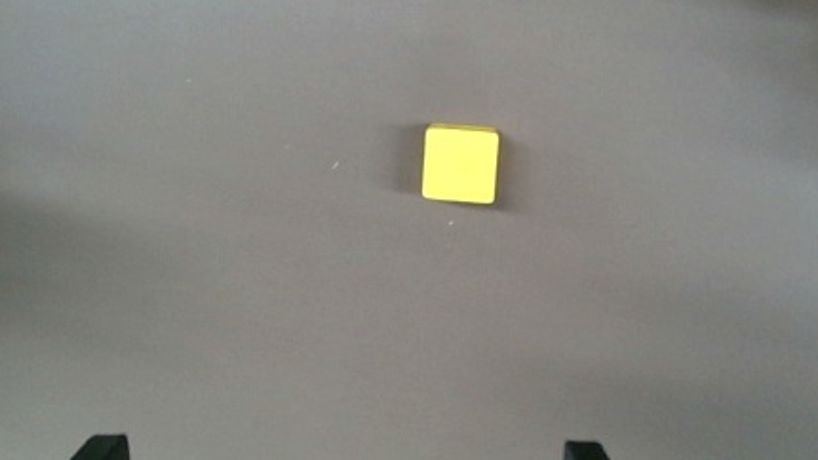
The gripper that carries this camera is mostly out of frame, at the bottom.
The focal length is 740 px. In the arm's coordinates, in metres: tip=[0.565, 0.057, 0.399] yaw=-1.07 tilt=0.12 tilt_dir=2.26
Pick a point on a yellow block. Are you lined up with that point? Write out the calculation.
Yellow block: pixel (459, 151)
Where the gripper would land: (444, 196)
Gap right in the picture ≈ 0.012 m
Gap up in the picture ≈ 0.039 m
Picture right, in the arm's axes = (cos(yaw), sin(yaw)) = (cos(-1.07), sin(-1.07)) = (0.480, -0.877)
Picture up, in the arm's axes = (-sin(yaw), cos(yaw)) = (0.877, 0.480)
Move = gap right * picture right + gap up * picture up = 0.012 * (0.480, -0.877) + 0.039 * (0.877, 0.480) = (0.040, 0.008) m
Target = tip + move = (0.565, 0.057) + (0.040, 0.008) = (0.605, 0.065) m
Distance to move = sqrt(0.040^2 + 0.008^2) = 0.041 m
Lined up (within 0.02 m)? 0.041 >= 0.02, so no
